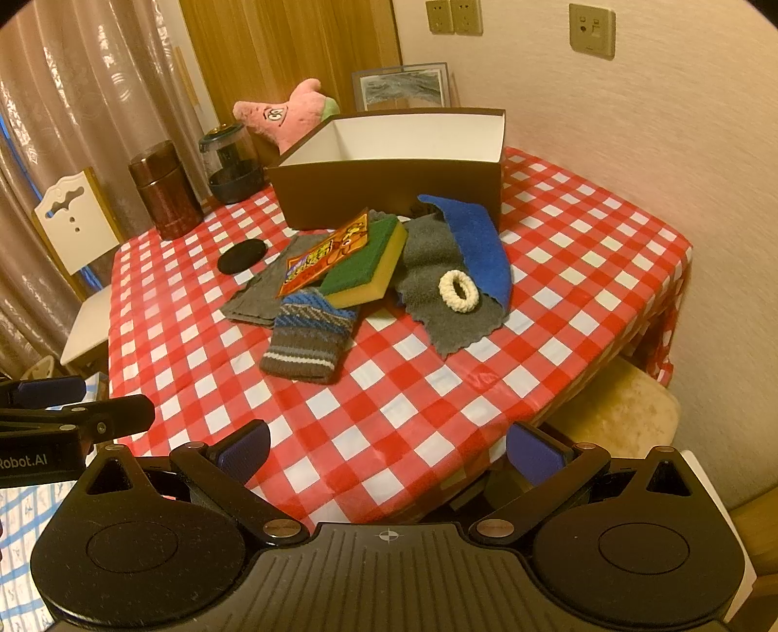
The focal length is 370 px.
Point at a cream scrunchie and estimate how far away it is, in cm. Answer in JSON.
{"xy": [458, 290], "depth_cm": 41.2}
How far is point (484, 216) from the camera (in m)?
0.421
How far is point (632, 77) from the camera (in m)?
0.349
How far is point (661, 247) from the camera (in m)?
0.414
